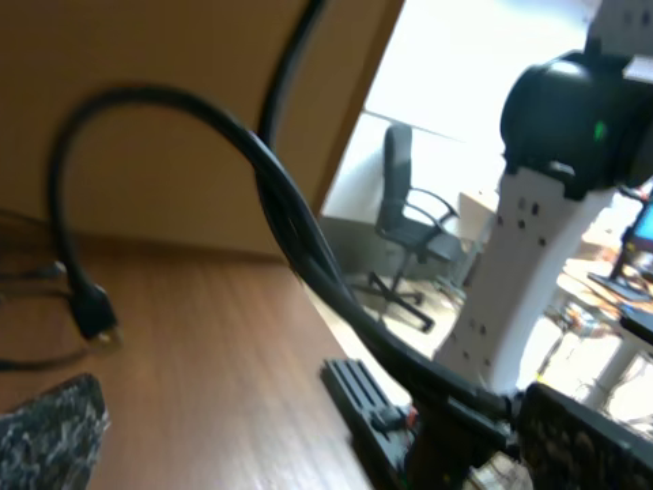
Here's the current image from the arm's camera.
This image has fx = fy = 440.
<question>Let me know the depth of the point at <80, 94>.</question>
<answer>I'd estimate 26 inches.</answer>
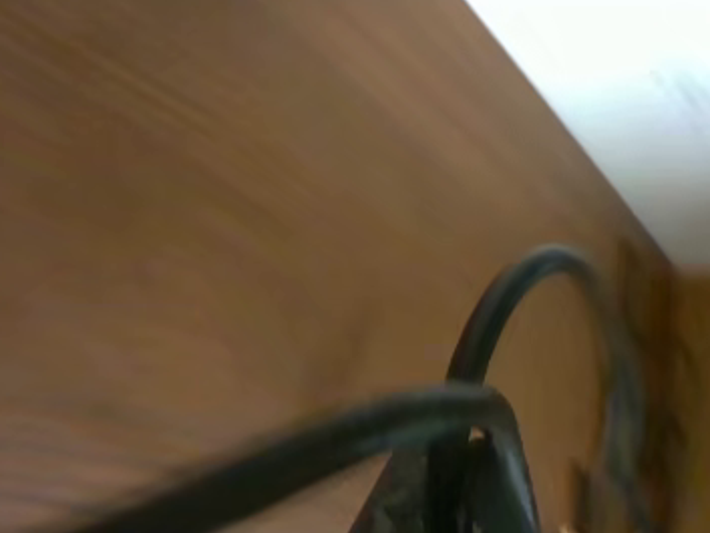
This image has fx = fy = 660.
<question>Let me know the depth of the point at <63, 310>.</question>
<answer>I'd estimate 11 inches.</answer>
